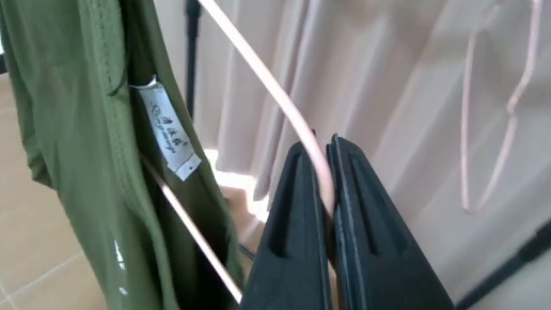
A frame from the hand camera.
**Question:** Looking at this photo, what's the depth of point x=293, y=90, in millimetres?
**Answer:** roughly 970 millimetres

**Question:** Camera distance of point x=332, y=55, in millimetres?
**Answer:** roughly 847 millimetres

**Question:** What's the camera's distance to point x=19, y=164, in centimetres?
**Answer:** roughly 132.8 centimetres

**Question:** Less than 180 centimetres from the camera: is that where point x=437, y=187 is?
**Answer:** yes

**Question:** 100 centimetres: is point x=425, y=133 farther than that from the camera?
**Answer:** no

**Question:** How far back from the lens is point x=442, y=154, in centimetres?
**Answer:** roughly 81.4 centimetres

